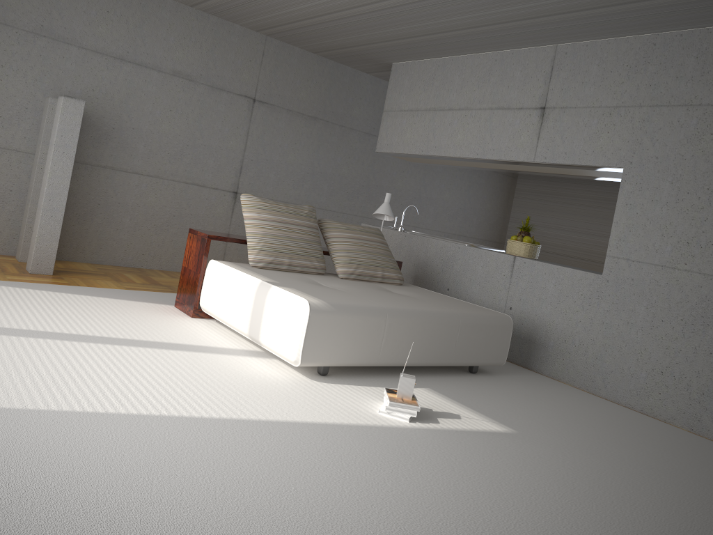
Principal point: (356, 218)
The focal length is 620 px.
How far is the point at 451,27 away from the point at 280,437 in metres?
4.57

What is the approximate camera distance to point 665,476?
3.50 metres

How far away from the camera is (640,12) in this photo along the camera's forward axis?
492 centimetres

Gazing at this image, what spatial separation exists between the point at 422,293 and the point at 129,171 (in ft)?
12.2

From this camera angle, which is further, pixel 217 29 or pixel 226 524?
pixel 217 29

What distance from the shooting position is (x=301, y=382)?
3.94 m

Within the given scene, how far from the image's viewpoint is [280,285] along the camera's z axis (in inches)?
174

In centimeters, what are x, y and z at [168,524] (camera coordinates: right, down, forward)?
(-63, 102, 205)

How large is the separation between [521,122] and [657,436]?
321 centimetres

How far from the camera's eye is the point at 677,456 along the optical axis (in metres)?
3.93

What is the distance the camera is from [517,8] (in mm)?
5332

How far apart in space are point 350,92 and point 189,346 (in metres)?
5.37

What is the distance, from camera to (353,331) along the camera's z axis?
4192 millimetres

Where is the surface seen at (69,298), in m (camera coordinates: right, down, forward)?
(-2.34, 0.66, 5.03)

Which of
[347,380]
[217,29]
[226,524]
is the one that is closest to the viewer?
[226,524]

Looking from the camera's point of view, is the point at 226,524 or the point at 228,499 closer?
the point at 226,524

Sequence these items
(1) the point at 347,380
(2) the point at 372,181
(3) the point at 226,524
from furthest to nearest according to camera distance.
(2) the point at 372,181 → (1) the point at 347,380 → (3) the point at 226,524

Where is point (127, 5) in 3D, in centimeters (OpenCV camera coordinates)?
(-254, -237, 684)

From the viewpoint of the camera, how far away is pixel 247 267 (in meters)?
5.11

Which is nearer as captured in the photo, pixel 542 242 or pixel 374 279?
pixel 374 279

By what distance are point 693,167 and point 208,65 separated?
5377 millimetres

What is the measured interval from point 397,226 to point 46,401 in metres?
7.14

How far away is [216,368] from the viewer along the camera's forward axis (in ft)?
12.8
